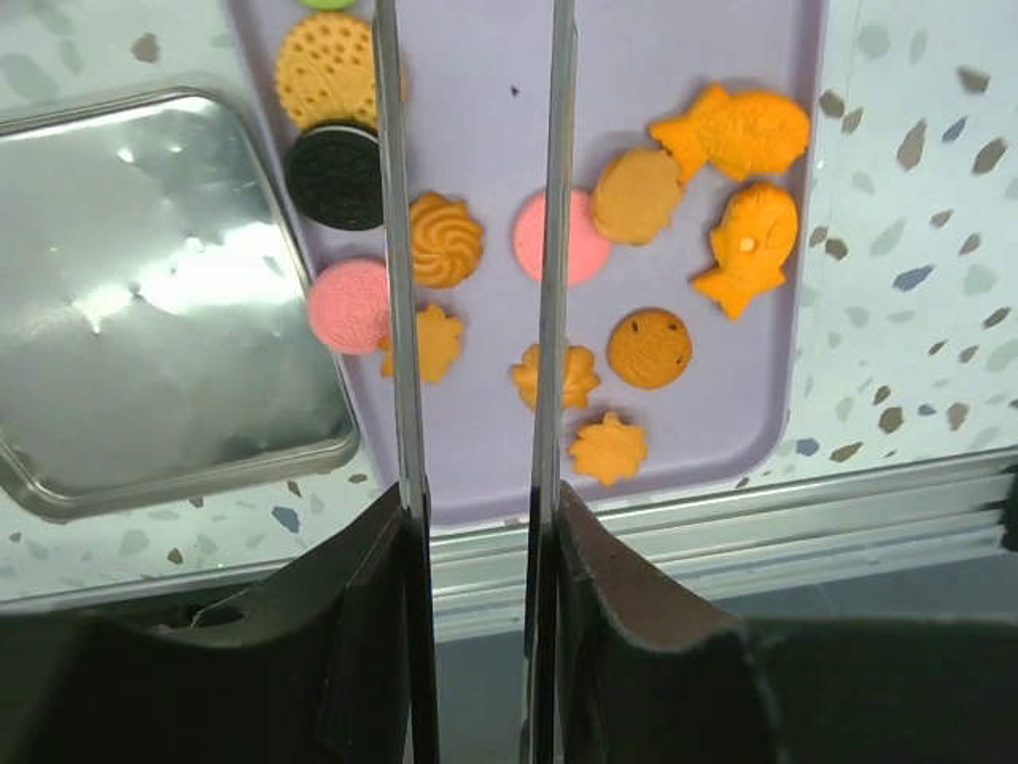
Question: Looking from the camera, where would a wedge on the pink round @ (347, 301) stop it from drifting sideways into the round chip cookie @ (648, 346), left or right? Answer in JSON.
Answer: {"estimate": "right"}

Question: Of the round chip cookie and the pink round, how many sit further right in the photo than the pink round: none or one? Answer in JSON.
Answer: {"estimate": "one"}

